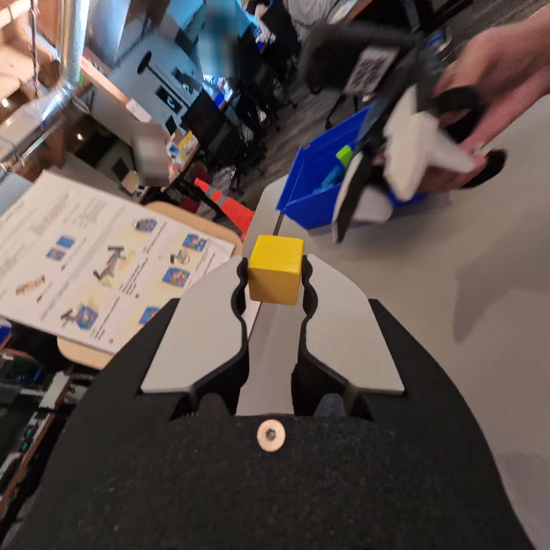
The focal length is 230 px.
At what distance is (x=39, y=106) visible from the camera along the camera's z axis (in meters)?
4.022

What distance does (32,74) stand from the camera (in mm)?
3903

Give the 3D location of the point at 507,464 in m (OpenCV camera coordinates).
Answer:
(0.210, 0.172, 0.209)

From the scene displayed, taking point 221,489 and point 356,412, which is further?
point 356,412

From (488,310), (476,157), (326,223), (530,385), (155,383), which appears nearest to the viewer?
(155,383)

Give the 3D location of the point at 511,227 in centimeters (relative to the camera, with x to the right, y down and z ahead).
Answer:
(30.2, -6.1, 29.4)

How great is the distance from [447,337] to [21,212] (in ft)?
2.492

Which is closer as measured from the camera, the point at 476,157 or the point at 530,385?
the point at 476,157

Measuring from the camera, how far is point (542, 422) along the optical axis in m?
0.207

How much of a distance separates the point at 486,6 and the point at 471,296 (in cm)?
260.0

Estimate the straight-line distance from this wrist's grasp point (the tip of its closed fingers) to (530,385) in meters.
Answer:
0.284

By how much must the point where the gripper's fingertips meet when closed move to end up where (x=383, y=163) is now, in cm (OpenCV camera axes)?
(11.2, -10.4, 9.0)

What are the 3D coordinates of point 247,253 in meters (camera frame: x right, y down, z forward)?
(-0.088, -0.069, 0.743)

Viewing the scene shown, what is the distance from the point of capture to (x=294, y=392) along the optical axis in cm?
38.9

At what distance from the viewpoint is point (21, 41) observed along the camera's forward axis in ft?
12.290

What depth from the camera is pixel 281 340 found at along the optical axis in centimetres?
46.8

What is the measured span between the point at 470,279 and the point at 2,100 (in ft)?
22.540

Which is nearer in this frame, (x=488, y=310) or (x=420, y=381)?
(x=420, y=381)

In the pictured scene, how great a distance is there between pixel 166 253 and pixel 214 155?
2.640 meters

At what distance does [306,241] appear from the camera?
56.6 cm

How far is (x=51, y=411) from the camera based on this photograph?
1.553 metres

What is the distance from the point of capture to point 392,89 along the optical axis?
0.192m

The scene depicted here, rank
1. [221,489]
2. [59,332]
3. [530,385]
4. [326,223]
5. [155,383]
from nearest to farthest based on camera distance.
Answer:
1. [221,489]
2. [155,383]
3. [530,385]
4. [59,332]
5. [326,223]

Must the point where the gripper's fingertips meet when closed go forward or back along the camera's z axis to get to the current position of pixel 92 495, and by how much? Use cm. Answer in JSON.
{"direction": "back", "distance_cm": 10.2}

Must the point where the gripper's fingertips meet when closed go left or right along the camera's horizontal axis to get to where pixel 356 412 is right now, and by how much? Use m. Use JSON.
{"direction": "right", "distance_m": 0.024}

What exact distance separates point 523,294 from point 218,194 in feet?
6.770

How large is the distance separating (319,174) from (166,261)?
1.529ft
